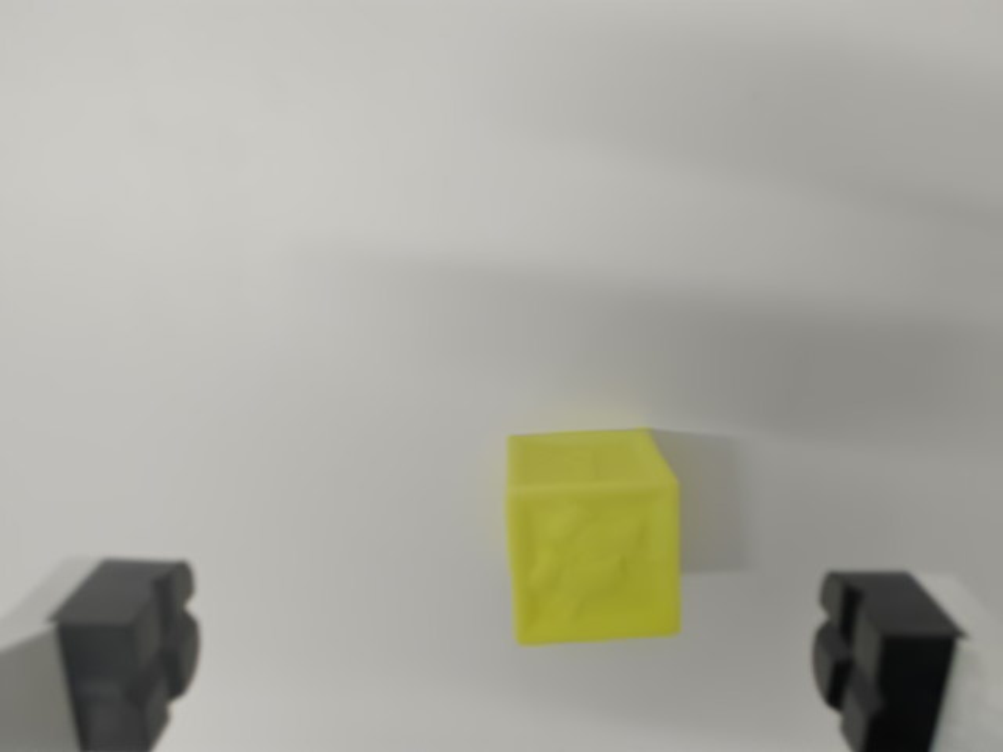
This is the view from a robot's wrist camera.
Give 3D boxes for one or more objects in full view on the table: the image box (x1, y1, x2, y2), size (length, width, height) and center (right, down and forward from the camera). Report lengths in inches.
1. yellow cube: [508, 429, 680, 644], [2.3, 2.1, 2.0], [1.2, 2.0, 10.8] in

